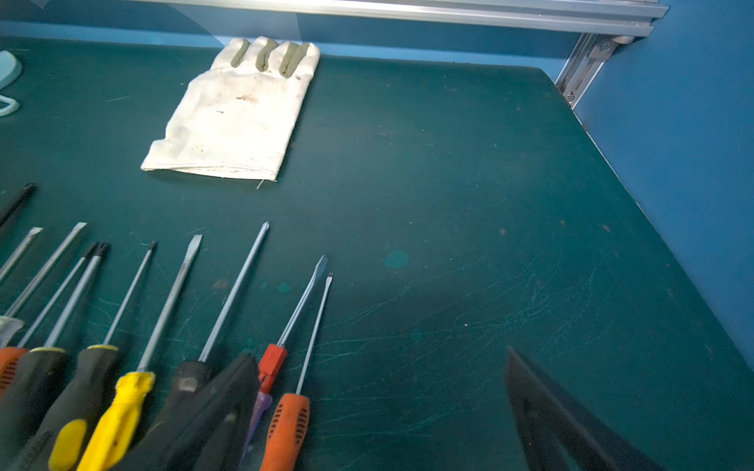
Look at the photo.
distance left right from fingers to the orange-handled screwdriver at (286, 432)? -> Best guess: 5.1 cm to the left.
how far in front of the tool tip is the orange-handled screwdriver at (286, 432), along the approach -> The orange-handled screwdriver at (286, 432) is 1.5 cm ahead.
